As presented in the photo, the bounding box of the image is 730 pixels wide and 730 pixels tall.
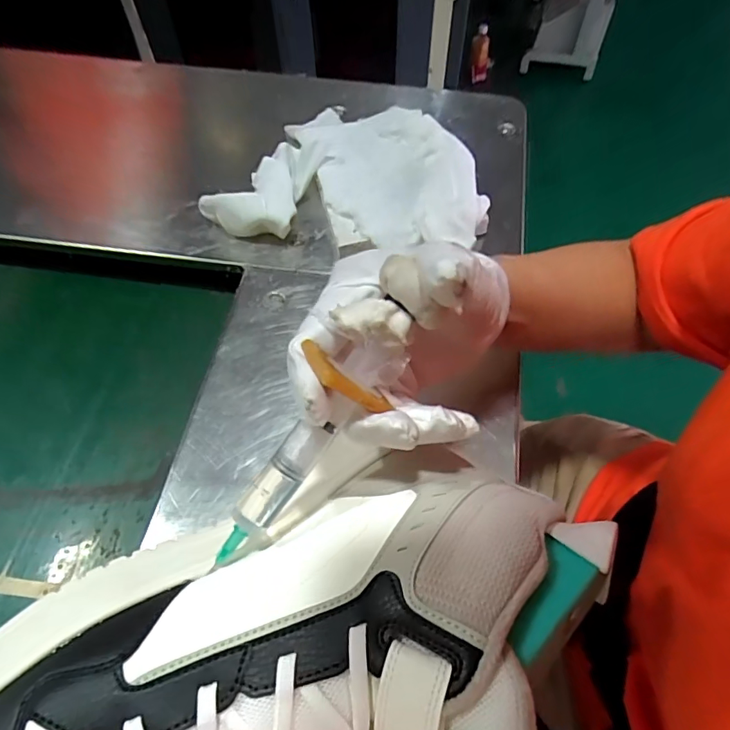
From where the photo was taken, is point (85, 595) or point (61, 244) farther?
point (61, 244)

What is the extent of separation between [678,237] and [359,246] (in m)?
0.231

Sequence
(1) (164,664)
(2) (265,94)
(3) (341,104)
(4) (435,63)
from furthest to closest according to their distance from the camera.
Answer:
(4) (435,63) → (2) (265,94) → (3) (341,104) → (1) (164,664)

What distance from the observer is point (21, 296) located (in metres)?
0.461

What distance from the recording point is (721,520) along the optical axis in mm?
222

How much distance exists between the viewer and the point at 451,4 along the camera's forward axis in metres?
1.433

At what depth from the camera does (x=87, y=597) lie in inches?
7.27

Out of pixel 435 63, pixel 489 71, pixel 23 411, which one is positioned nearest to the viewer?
pixel 23 411

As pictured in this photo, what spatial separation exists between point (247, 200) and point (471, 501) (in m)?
0.328

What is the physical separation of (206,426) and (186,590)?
0.550 feet

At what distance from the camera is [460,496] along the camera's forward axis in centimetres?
20.8

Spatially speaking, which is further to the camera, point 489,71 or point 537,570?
point 489,71

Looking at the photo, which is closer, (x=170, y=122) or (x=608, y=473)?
(x=608, y=473)

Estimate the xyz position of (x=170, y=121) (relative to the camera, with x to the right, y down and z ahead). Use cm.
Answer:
(-26.8, -33.0, 71.9)

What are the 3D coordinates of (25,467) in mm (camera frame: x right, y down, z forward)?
(-254, 79, 362)

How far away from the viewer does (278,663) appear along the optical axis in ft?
0.522

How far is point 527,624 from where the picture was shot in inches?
6.64

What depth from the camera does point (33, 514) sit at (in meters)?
0.343

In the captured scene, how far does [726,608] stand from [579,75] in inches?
88.83

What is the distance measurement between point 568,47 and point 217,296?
80.11 inches

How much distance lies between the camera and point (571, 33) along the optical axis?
6.235 ft

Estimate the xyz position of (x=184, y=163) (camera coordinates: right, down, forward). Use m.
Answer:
(-0.284, -0.311, 0.814)

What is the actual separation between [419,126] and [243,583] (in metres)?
0.441
